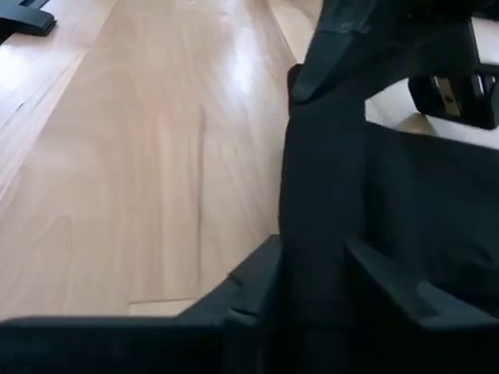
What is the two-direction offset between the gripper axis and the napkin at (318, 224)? right: 0.1 cm, then up: 0.8 cm
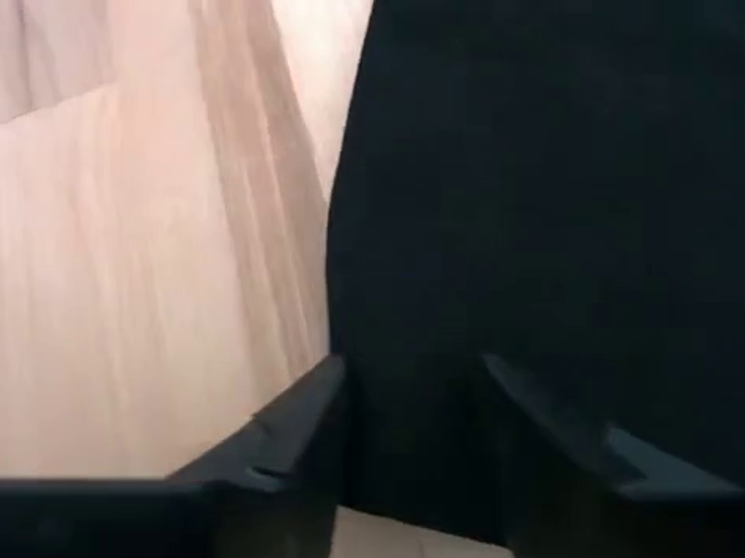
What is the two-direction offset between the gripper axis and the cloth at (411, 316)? left: 0.1 cm, then up: 1.2 cm
